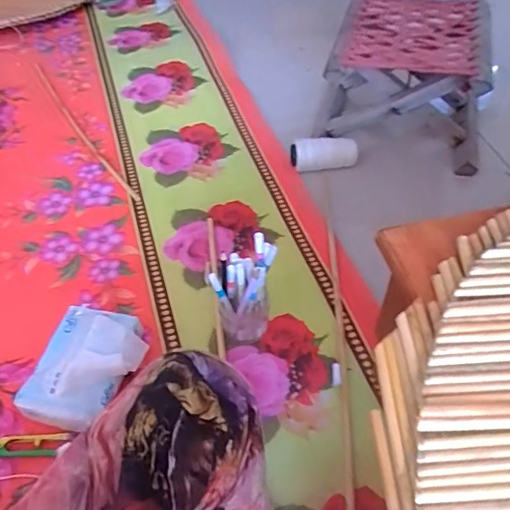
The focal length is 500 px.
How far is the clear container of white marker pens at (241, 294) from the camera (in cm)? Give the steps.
Endpoints: (256, 231), (241, 343)
True size ~ 13.5 cm
Apparent size = sqrt((256 - 241)**2 + (343 - 231)**2) = 113 px
Depth = focal length * true size / apparent size = 500 * 13.5 / 113 = 59.7 cm
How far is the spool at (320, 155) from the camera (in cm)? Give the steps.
Endpoints: (290, 156), (358, 150)
True size ~ 12.0 cm
Apparent size = sqrt((358 - 290)**2 + (156 - 150)**2) = 68 px
Depth = focal length * true size / apparent size = 500 * 12.0 / 68 = 88.2 cm
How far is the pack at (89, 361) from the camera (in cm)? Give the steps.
Endpoints: (119, 313), (50, 424)
True size ~ 15.6 cm
Apparent size = sqrt((119 - 50)**2 + (424 - 313)**2) = 131 px
Depth = focal length * true size / apparent size = 500 * 15.6 / 131 = 59.5 cm
